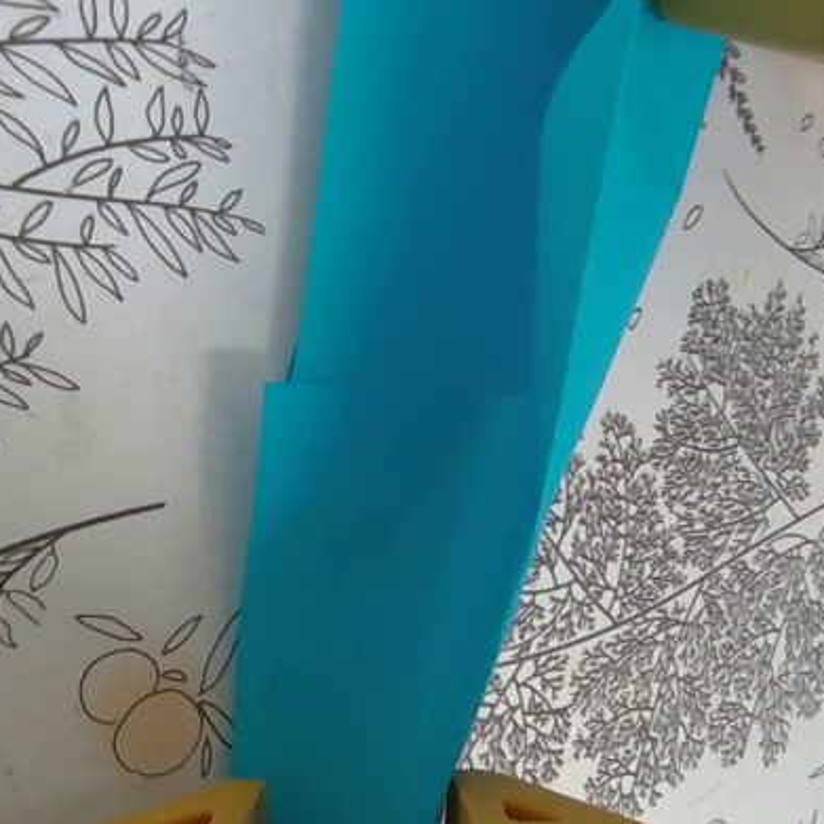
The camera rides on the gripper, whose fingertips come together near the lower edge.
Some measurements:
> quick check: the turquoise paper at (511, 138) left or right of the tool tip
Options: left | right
right
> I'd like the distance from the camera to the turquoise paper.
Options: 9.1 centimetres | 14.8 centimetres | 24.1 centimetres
9.1 centimetres
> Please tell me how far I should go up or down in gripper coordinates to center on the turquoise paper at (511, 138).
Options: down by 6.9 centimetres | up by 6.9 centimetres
up by 6.9 centimetres
